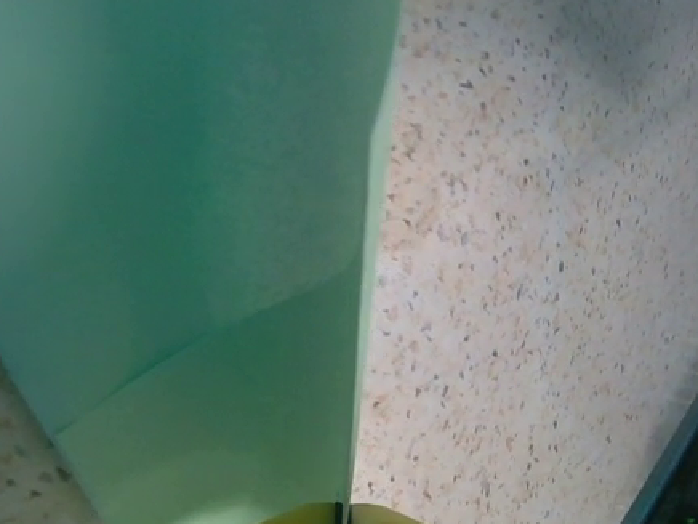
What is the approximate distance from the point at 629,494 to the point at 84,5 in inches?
12.29

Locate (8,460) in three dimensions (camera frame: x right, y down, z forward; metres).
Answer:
(-0.048, 0.028, 0.084)

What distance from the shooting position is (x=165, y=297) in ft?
0.336

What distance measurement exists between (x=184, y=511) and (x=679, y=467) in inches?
13.85

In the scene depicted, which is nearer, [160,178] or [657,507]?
[160,178]

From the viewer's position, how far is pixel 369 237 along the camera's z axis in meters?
0.139

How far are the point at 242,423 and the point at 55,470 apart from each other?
3.7cm

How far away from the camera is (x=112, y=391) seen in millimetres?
96

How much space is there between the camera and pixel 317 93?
0.125m

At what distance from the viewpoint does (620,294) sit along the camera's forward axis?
25.8 centimetres

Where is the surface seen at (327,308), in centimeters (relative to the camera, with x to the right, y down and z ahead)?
(-0.5, 1.0, 13.2)

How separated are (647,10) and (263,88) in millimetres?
194

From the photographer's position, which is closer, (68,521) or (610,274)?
(68,521)

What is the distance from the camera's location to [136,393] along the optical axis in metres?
0.099

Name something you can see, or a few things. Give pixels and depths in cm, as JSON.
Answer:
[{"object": "thin green paper", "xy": [143, 167], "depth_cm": 9.8}]

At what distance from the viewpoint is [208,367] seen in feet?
0.363

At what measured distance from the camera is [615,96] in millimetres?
231
